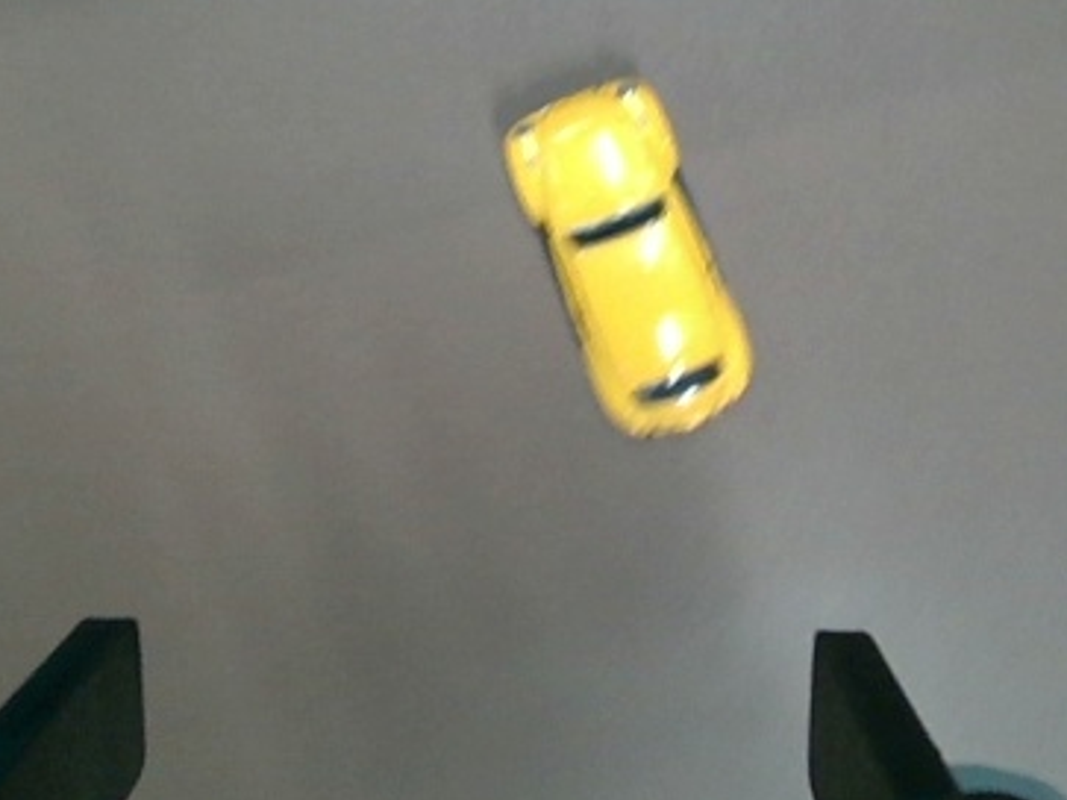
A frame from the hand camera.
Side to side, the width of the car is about 4.5 cm.
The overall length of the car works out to 10.4 cm.
